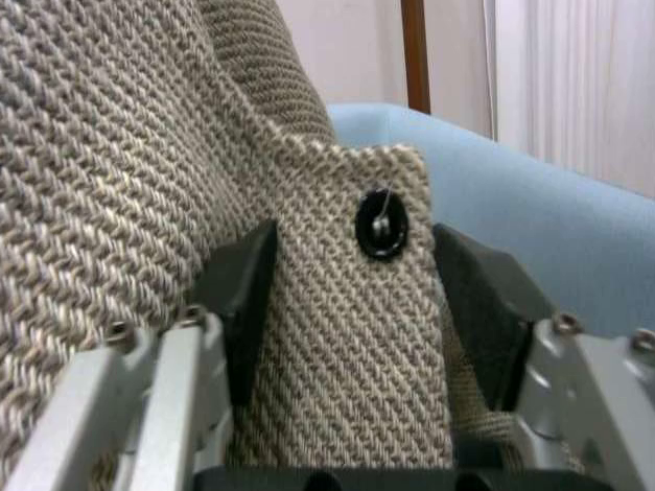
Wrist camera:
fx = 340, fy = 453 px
Of the spot at (299, 239) and the spot at (547, 77), nearest the camera position is the spot at (299, 239).
Of the spot at (477, 79) and the spot at (373, 79), nearest the camera position is the spot at (373, 79).
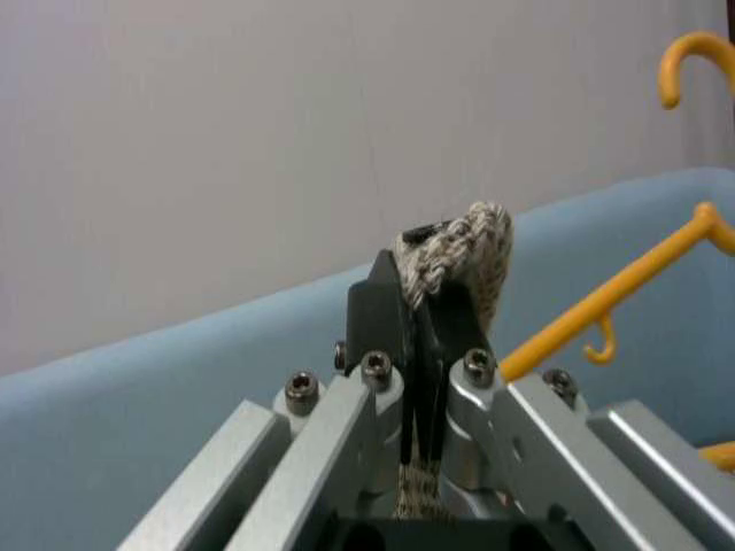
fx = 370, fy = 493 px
Of the spot at (153, 113) and the spot at (510, 146), nearest the camera position is the spot at (153, 113).
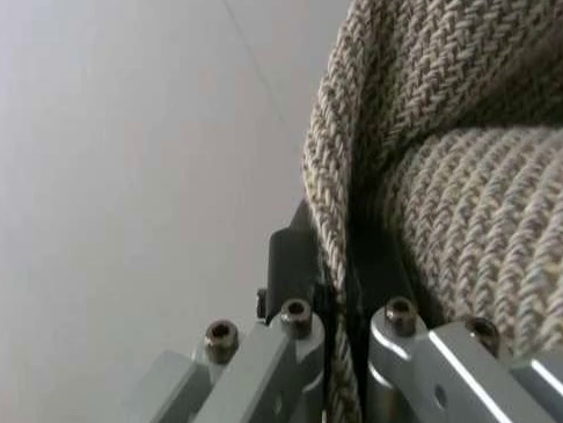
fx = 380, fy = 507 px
Of the spot at (322, 51) and the spot at (178, 221), nearest the camera position is the spot at (322, 51).
